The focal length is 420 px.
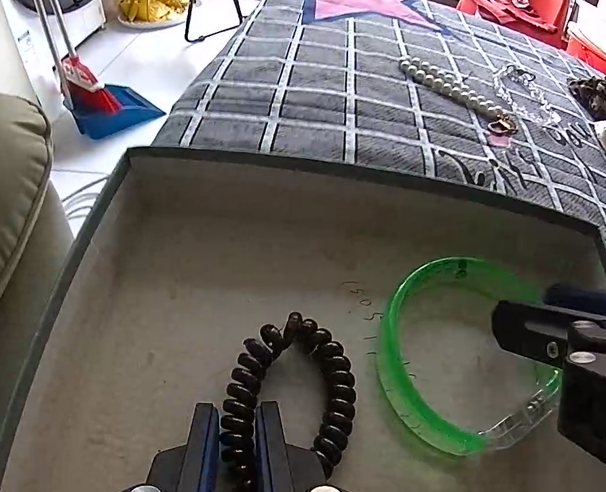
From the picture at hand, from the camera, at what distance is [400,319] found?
150mm

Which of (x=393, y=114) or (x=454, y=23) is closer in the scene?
(x=393, y=114)

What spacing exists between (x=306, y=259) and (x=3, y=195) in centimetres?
29.0

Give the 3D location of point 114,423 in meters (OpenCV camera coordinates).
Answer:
(-0.060, 0.057, 0.117)

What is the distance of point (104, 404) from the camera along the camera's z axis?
120mm

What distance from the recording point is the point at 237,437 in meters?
0.11

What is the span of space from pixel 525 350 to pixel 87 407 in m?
0.15

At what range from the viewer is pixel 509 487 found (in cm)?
11.7

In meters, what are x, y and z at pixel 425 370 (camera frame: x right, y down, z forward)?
(0.044, 0.043, 0.140)

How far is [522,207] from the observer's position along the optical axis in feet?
0.52

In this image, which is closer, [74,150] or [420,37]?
[420,37]

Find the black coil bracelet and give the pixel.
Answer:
(289,387)

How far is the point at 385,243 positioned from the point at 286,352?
6.0 cm

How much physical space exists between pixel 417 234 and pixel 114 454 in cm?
13.8

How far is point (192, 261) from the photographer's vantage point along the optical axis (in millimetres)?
157

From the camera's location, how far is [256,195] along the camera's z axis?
16.3 cm

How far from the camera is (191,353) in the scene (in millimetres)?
136

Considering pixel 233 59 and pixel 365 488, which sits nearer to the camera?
pixel 365 488
